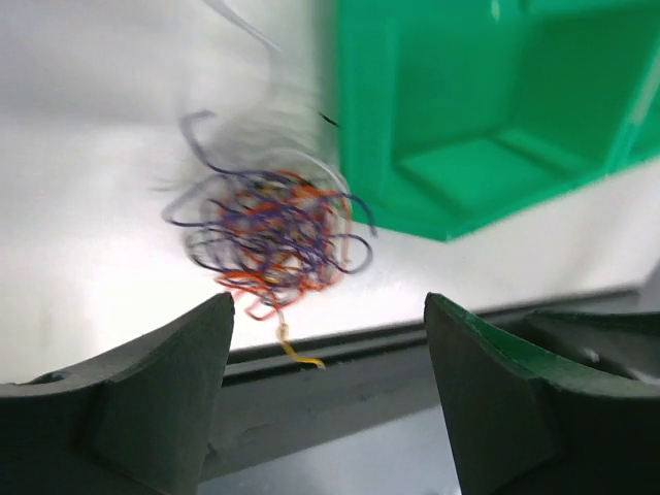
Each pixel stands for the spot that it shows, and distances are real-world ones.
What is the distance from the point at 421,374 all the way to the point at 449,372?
379 millimetres

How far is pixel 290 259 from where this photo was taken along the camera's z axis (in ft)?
0.820

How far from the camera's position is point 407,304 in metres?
0.389

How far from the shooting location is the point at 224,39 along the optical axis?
19.1 centimetres

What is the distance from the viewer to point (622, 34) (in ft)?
0.777

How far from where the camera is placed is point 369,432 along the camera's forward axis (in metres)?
0.498

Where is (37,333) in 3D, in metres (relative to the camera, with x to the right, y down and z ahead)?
(-0.166, 0.041, 0.230)

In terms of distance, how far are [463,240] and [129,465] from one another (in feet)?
1.131

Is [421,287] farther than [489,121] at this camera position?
Yes

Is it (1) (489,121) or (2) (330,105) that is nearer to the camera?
(2) (330,105)

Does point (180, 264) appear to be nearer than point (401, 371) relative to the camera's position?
Yes

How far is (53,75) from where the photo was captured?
16.9cm

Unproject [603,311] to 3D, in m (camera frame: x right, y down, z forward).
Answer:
(0.462, 0.084, 0.659)

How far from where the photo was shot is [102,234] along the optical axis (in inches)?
8.53

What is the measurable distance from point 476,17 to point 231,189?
5.98 inches

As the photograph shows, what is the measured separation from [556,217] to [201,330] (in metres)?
0.427

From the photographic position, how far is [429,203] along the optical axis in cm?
24.4
